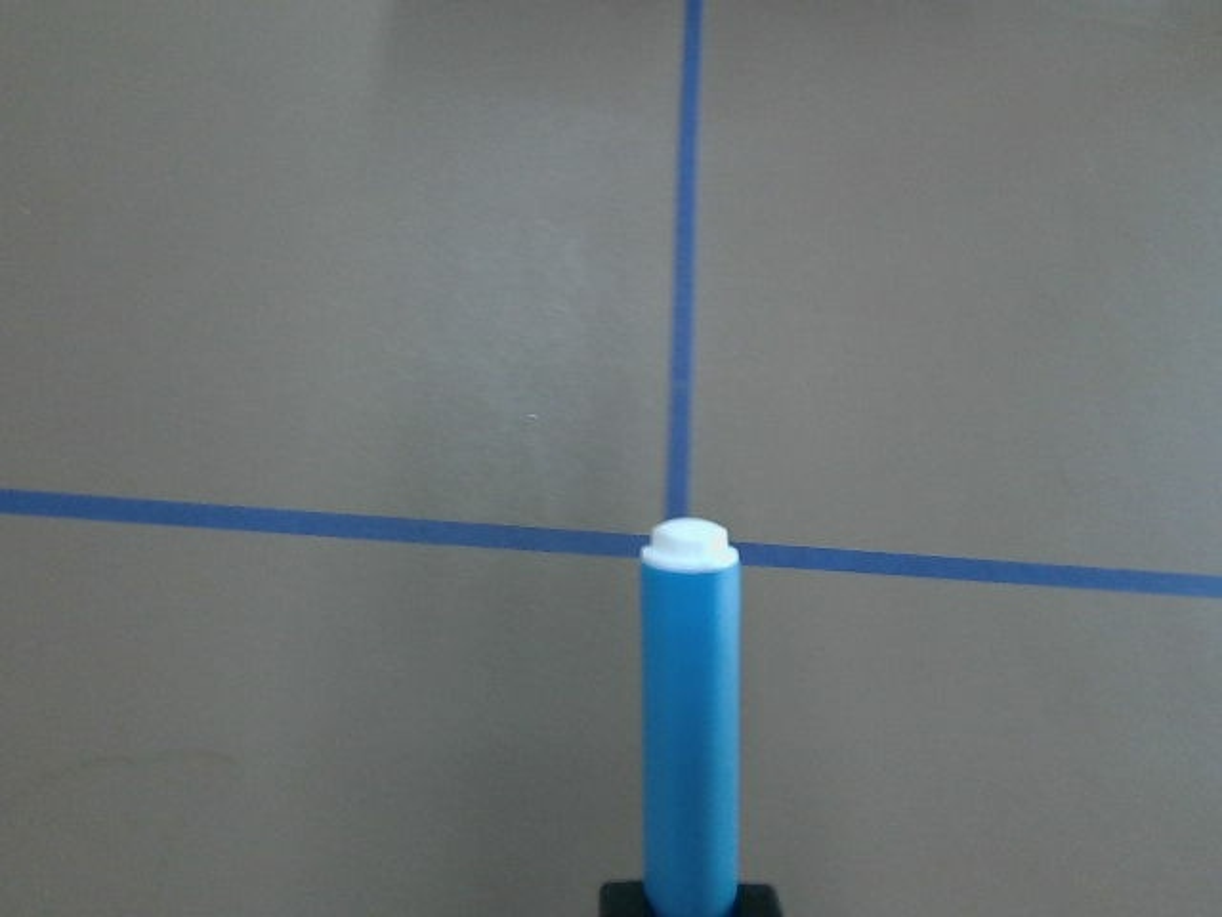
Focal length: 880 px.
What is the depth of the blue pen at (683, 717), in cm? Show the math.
Actual span ≈ 1.9 cm
Edge pixels: (644, 717), (737, 717)
Span in the image = 737 − 644 = 93 px
Distance = focal length × actual span ÷ span in the image = 880 × 1.9 ÷ 93 = 18.0 cm
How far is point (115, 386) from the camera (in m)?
0.367
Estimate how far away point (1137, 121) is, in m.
0.520
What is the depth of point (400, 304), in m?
0.402
